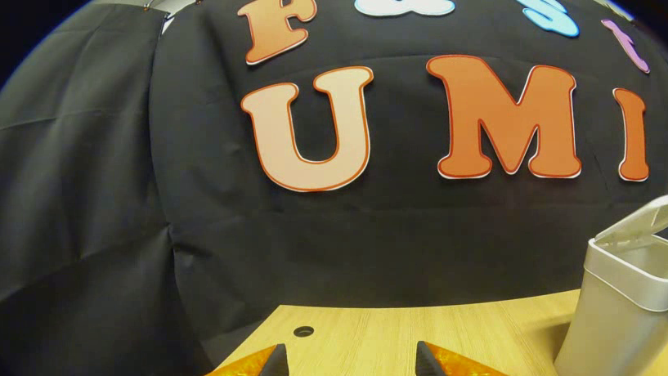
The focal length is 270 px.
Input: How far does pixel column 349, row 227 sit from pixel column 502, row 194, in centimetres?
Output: It comes to 39.2 centimetres.
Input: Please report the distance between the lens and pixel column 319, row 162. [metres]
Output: Pixel column 319, row 162 sits about 0.652 metres away.
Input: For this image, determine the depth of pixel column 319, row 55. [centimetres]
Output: Depth: 60.4 centimetres.
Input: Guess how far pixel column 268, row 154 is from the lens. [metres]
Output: 0.695 metres from the camera.
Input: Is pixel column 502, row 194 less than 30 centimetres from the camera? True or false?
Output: false
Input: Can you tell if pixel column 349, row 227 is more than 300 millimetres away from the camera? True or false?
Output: true
